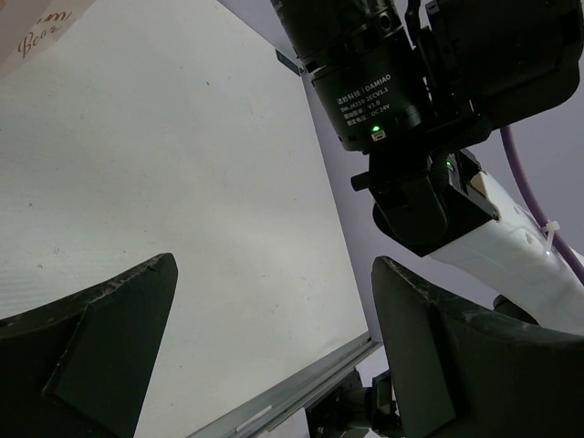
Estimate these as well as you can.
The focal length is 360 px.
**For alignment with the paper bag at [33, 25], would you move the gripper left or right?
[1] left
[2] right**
1

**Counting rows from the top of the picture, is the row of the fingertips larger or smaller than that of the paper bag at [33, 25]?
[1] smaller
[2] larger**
2

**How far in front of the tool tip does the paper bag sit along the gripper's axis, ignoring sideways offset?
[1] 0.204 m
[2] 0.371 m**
1

